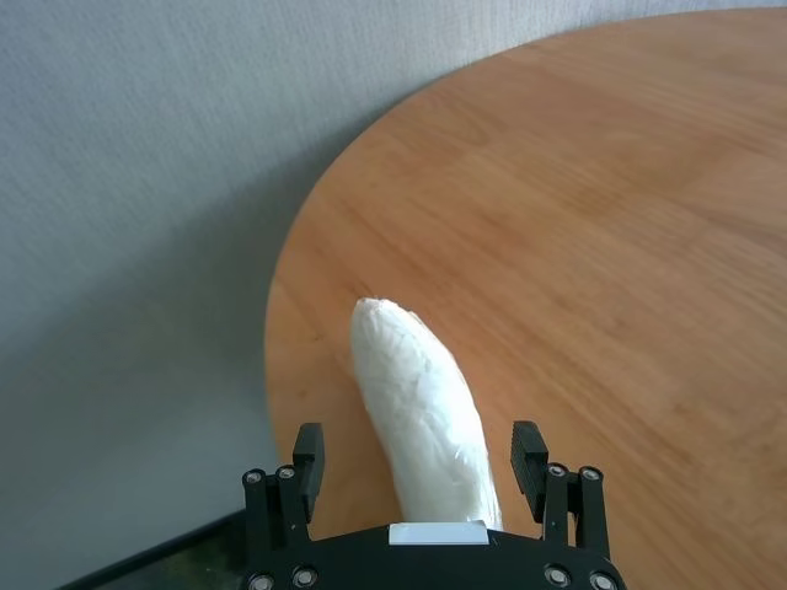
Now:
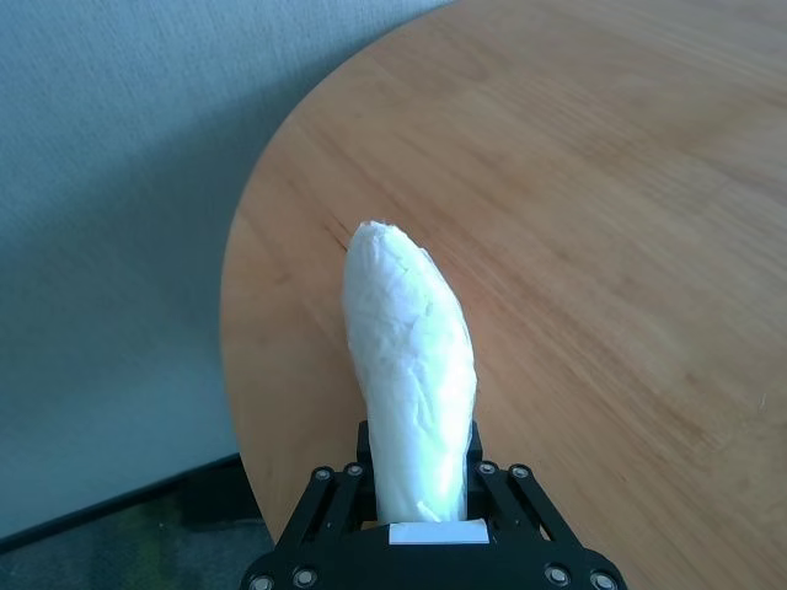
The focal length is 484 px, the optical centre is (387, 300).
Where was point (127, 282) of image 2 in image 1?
[173, 338]
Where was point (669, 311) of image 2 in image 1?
[658, 349]
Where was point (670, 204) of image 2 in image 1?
[657, 250]
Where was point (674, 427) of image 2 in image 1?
[665, 454]
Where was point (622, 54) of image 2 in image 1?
[609, 111]
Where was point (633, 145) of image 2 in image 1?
[622, 196]
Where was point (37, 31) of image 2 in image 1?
[100, 135]
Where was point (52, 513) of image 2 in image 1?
[105, 560]
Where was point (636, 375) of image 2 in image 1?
[630, 409]
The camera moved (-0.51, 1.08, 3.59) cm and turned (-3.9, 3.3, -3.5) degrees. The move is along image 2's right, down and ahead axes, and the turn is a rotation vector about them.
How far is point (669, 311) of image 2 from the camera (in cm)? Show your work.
Same point in image 1: (658, 349)
Lens distortion: small
Without the rotation = (658, 349) rotated by (3.9, -3.3, 3.5) degrees = (619, 330)
Disparity in x = 619 - 669 = -50 px
Pixels from centre = 619 - 387 = 232 px
Depth = (focal length * move right - pixels from centre * move ahead) / disparity = (484 * (-0.51) - 232 * 3.59) / (-50) = (-246.84 - 832.88) / (-50) = -1079.72 / (-50) = 21.6 cm
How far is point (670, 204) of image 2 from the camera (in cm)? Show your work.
Same point in image 1: (657, 250)
Lens distortion: small
Without the rotation = (657, 250) rotated by (3.9, -3.3, 3.5) degrees = (627, 234)
Disparity in x = 627 - 670 = -43 px
Pixels from centre = 627 - 387 = 240 px
Depth = (focal length * move right - pixels from centre * move ahead) / disparity = (484 * (-0.51) - 240 * 3.59) / (-43) = (-246.84 - 861.6) / (-43) = -1108.44 / (-43) = 25.8 cm
